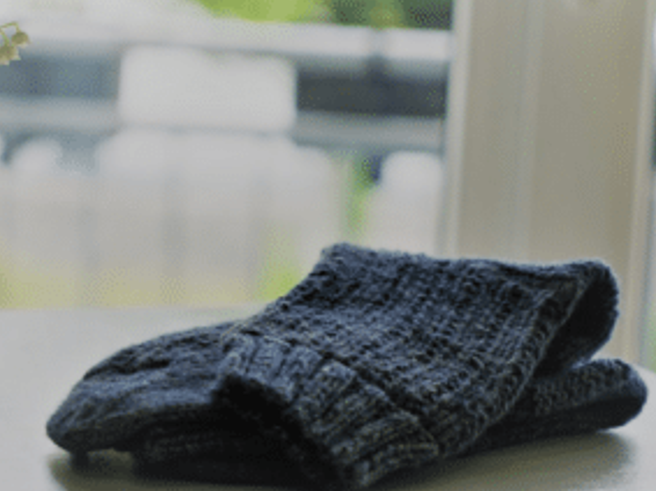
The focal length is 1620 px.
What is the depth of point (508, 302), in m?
0.66
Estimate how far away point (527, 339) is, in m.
0.64
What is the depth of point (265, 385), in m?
0.58
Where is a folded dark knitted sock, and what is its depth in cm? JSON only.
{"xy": [237, 452], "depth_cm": 59.8}
